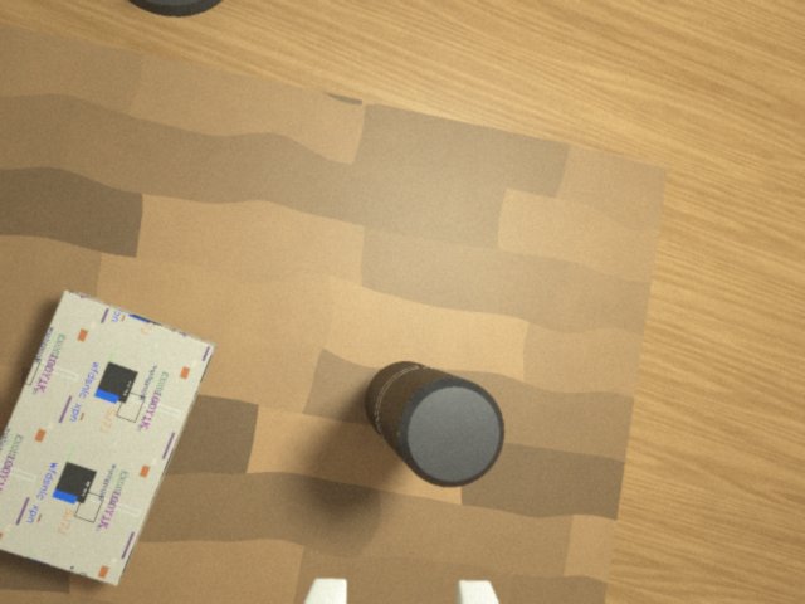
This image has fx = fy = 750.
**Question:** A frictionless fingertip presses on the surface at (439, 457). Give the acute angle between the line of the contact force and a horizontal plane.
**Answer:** 90°.

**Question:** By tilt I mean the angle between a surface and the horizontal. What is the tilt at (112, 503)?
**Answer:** 0°.

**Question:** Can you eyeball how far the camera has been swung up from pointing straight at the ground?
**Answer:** 10°.

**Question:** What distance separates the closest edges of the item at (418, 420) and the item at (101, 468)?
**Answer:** 9.8 cm.

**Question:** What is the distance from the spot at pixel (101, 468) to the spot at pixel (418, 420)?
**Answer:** 19.3 cm.

